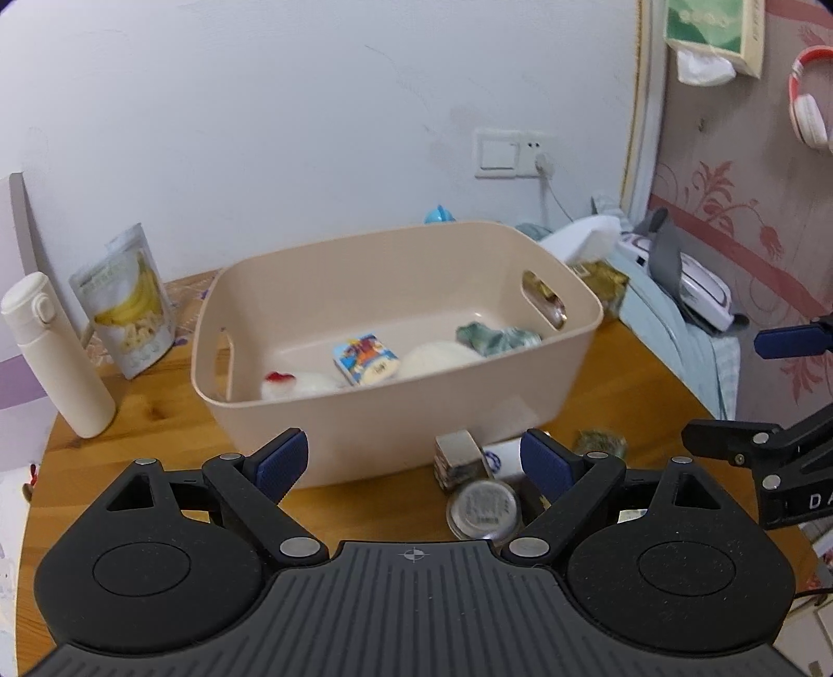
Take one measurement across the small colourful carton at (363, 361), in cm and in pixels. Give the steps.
Physical size ~ 5.0 cm
Endpoints: (341, 373), (389, 349)
Apparent size = sqrt((389 - 341)**2 + (373 - 349)**2) = 54 px
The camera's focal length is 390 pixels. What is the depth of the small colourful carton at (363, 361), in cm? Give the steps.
Depth = focal length * physical size / apparent size = 390 * 5.0 / 54 = 36.1 cm
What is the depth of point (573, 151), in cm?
65.8
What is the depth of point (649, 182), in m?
0.687
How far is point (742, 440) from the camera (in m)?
0.113
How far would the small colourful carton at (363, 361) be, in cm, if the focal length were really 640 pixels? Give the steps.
Depth = focal length * physical size / apparent size = 640 * 5.0 / 54 = 59.3 cm
